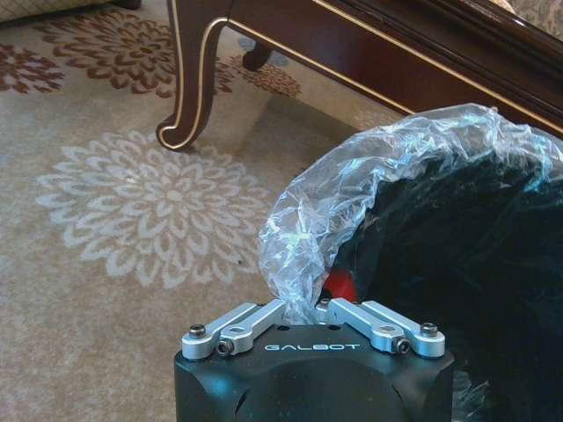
Give the depth of the surface at (71,14) relative to the camera.
(A) 108.6 centimetres
(B) 50.6 centimetres
(A) 108.6 centimetres
Can you tell me which is farther away, the surface at (310,40) or the surface at (339,90)?
(A) the surface at (310,40)
(B) the surface at (339,90)
(B) the surface at (339,90)
Could you tell me how far apart the surface at (310,40) and the surface at (71,14) really are?
(A) 308.7 centimetres
(B) 91.7 centimetres
(C) 566.2 centimetres
(D) 168.3 centimetres
(B) 91.7 centimetres
how about the surface at (275,38), is it farther than 30 centimetres from the camera
(A) Yes
(B) No
(A) Yes
Which is nearer to the camera, would you say: the surface at (128,118) or the surface at (156,193)?
(A) the surface at (156,193)
(B) the surface at (128,118)
(A) the surface at (156,193)
Tell me the distance between the surface at (253,243) and the surface at (128,118).
(A) 91.5 centimetres
(B) 44.9 centimetres
(C) 379.1 centimetres
(D) 186.2 centimetres
(B) 44.9 centimetres
How far does the surface at (253,243) lie from the point of view of this shot?
(A) 70.2 centimetres
(B) 40.6 centimetres
(A) 70.2 centimetres
Measure how far the surface at (156,193) and the surface at (275,38) are from each other.
(A) 18.4 centimetres
(B) 37.4 centimetres
(B) 37.4 centimetres
